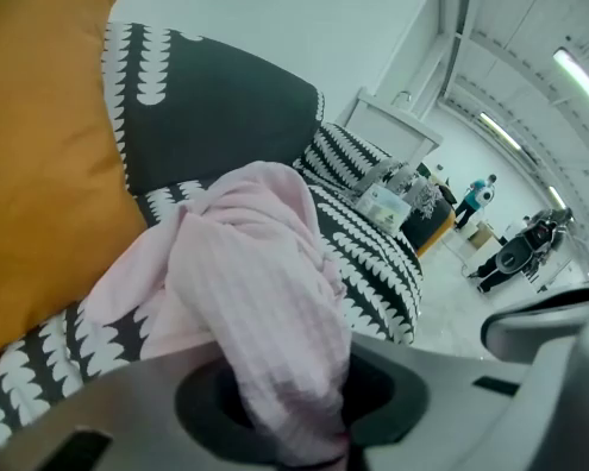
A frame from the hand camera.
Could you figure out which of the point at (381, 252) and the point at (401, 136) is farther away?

point at (401, 136)

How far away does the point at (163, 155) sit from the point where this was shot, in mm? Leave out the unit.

254

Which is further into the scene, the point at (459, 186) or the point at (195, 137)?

point at (459, 186)

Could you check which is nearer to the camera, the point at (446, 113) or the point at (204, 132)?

point at (204, 132)

